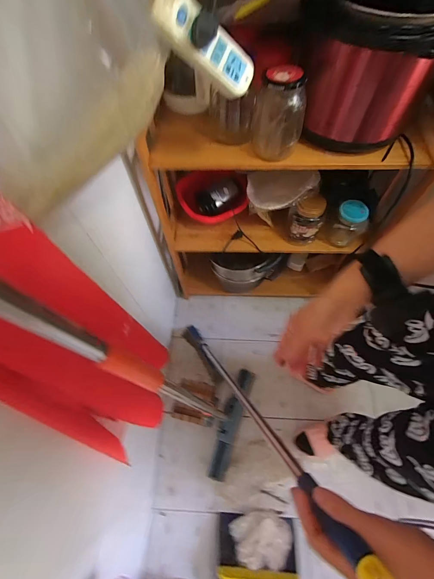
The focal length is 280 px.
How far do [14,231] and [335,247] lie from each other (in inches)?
33.42

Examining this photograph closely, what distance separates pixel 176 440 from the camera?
1046 mm

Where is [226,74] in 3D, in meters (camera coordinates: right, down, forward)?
(0.014, -0.328, 0.421)

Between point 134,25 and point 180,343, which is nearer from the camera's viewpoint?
point 134,25

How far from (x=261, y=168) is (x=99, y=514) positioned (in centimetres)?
83.9

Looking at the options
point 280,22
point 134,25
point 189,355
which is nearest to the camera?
point 134,25

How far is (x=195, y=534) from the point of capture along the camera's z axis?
919mm

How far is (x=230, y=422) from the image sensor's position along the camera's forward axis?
2.946 feet

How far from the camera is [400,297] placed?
327 millimetres

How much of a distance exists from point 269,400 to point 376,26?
3.487 feet

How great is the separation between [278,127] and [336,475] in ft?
3.528

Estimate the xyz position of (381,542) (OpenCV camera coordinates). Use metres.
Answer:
(0.151, 0.232, 0.252)

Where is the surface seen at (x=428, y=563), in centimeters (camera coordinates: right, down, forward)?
(18.5, 23.9, 24.1)

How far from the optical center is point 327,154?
2.002 ft

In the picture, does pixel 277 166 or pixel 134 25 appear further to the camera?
pixel 277 166

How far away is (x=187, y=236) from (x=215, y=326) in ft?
1.497

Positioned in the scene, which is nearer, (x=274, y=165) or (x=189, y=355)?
(x=274, y=165)

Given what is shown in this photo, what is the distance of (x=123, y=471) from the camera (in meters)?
0.699

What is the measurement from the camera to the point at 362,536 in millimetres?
259

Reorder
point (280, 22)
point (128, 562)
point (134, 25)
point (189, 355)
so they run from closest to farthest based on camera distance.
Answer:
1. point (134, 25)
2. point (280, 22)
3. point (128, 562)
4. point (189, 355)

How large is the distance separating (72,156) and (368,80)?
0.580 meters

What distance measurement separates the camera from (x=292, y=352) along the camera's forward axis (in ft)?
1.279

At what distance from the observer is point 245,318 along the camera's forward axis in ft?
4.043
